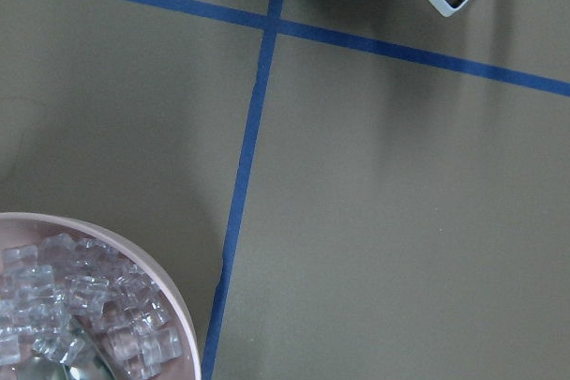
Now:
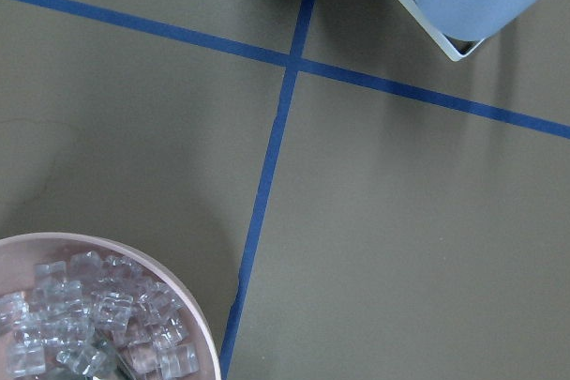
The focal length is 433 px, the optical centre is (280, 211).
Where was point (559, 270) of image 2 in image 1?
[563, 239]
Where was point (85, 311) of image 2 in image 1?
[59, 296]
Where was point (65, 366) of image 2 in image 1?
[42, 355]
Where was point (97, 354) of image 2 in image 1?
[75, 341]
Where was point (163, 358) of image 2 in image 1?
[145, 344]
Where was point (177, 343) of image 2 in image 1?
[159, 328]
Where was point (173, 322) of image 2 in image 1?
[154, 305]
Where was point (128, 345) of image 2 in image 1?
[108, 331]
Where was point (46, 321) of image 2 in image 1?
[18, 308]
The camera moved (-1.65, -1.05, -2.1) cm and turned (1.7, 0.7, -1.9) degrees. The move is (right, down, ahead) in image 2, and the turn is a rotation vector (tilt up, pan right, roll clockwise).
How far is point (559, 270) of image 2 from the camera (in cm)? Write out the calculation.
Same point in image 1: (563, 239)
Lens distortion: small
Corrected for the turn = (563, 239) rotated by (-1.7, -0.7, 1.9) degrees = (555, 261)
Disparity in y = 261 - 270 = -9 px, too small to triangulate
Estimated depth ~ 38.5 cm
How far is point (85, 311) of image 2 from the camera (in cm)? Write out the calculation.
Same point in image 1: (59, 296)
Lens distortion: small
Corrected for the turn = (59, 296) rotated by (-1.7, -0.7, 1.9) degrees = (48, 302)
Disparity in x = 48 - 85 = -37 px
Pixels from centre = 48 - 280 = -232 px
Depth = (focal length * move right - pixels from centre * move ahead) / disparity = (433 * (-1.65) - (-232) * (-2.1)) / (-37) = (-714.45 - 487.2) / (-37) = -1201.65 / (-37) = 32.5 cm
